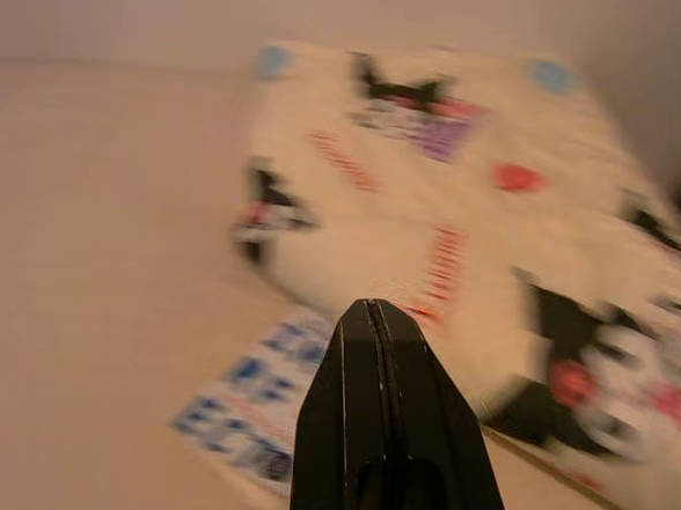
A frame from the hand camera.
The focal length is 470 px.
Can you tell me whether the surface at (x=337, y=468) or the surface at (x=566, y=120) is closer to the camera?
That's the surface at (x=337, y=468).
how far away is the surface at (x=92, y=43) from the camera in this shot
Maybe 86.3 centimeters.
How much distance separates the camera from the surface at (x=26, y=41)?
Estimated at 86.0 centimeters.
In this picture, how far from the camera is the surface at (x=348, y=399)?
About 7.6 centimeters from the camera.
